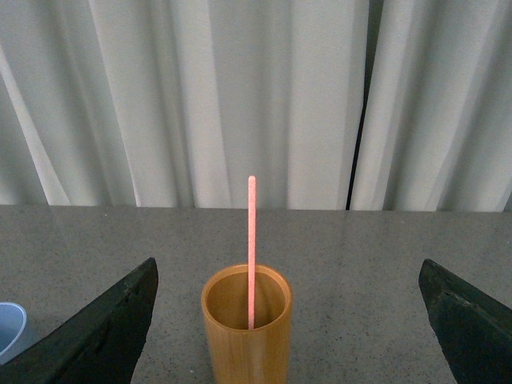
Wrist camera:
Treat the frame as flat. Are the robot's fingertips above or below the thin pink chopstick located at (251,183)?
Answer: below
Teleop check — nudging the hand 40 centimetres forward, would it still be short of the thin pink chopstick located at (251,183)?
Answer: no
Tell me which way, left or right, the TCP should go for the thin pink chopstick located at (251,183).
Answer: left
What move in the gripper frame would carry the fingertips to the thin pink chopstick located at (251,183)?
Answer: 1.3 centimetres to the left, then 7.0 centimetres down, then 19.0 centimetres forward
